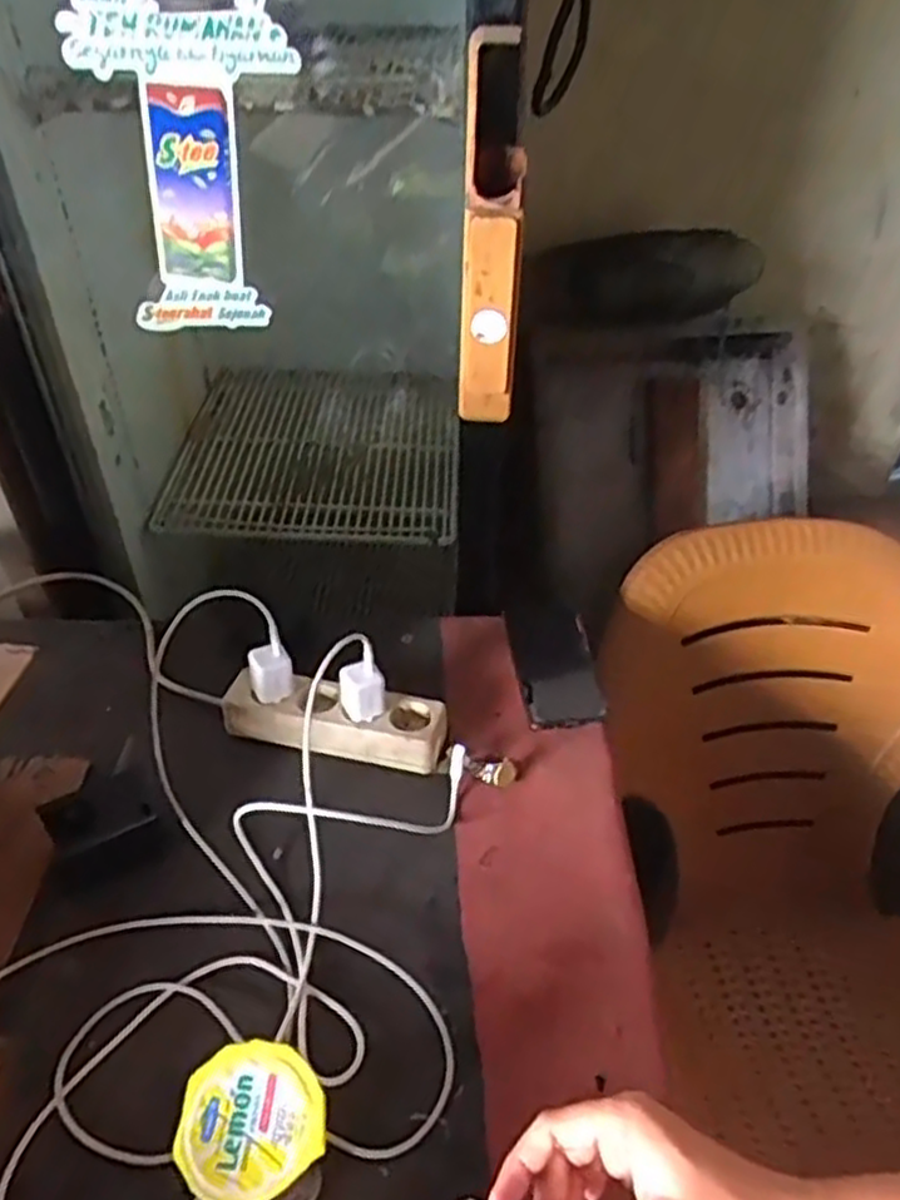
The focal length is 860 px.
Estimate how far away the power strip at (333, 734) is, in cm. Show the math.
Endpoints: (223, 696), (445, 741)
Actual size ≈ 20.5 cm
Size in pixels = √((445 − 223)² + (741 − 696)²) = 227 px
Depth = focal length × actual size / size in pixels = 860 × 20.5 / 227 = 77.7 cm
